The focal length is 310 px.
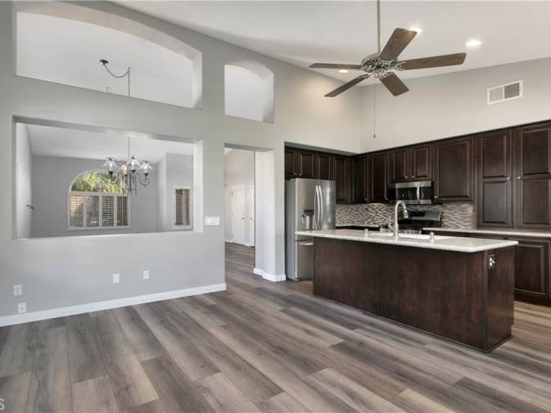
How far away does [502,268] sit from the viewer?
295 cm

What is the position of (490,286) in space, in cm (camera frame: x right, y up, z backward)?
(183, -68, -276)

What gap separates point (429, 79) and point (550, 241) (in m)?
3.13

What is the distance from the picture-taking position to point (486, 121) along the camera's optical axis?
4866 millimetres

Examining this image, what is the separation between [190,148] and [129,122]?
228 inches

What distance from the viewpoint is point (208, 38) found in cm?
434

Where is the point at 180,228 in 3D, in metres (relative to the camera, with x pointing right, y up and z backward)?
(-3.13, -0.72, -10.08)

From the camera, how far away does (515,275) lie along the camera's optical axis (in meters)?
4.28

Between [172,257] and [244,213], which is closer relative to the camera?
[172,257]

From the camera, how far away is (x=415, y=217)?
219 inches

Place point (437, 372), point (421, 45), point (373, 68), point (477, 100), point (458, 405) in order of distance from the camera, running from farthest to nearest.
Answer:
point (477, 100) > point (421, 45) > point (373, 68) > point (437, 372) > point (458, 405)

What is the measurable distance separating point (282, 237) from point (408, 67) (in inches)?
124

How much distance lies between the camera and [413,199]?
5493 mm

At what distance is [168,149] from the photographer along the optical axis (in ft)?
31.2

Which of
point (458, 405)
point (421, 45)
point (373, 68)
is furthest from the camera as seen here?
point (421, 45)

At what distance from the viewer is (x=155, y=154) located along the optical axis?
32.7 ft

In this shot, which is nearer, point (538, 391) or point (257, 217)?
point (538, 391)

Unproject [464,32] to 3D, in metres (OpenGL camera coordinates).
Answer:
(2.25, 2.07, -3.82)

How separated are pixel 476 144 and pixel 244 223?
696 cm

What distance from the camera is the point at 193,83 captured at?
4.49 m

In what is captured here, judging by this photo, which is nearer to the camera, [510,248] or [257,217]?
[510,248]

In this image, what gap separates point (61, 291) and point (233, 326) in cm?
197

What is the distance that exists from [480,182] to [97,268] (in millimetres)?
5366
